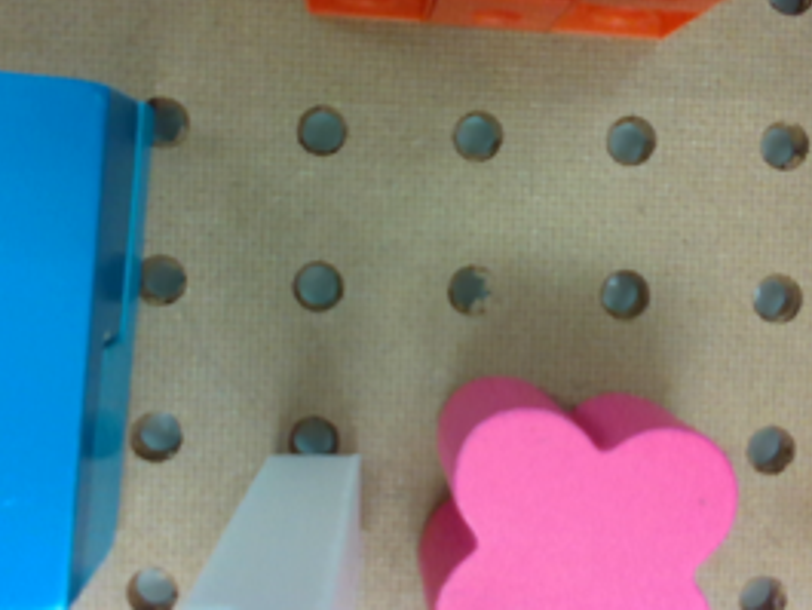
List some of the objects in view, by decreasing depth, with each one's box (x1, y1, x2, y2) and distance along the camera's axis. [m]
1. orange plastic cube block: [555, 3, 699, 40], 0.141 m
2. pink flower-shaped block: [420, 377, 738, 610], 0.126 m

